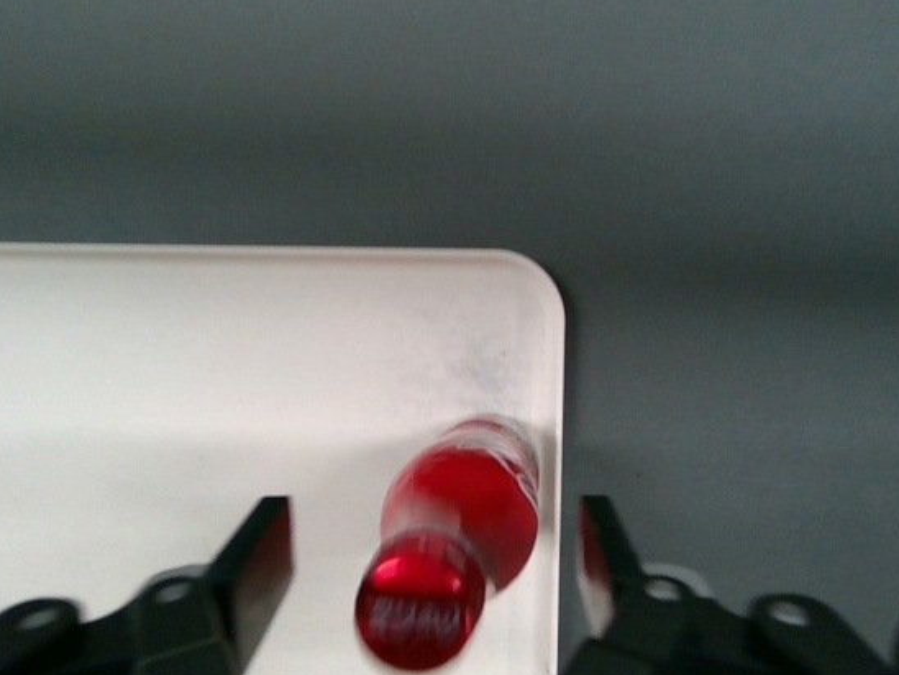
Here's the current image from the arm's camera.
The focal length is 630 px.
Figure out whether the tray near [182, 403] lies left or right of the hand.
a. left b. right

a. left

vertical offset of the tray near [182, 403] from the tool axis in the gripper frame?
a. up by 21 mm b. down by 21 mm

b. down by 21 mm

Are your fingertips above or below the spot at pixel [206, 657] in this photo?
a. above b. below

a. above

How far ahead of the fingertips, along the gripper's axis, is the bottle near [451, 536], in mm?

14 mm

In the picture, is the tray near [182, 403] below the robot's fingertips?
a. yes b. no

b. no

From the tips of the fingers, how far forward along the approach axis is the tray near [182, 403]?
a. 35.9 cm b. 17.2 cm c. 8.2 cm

b. 17.2 cm

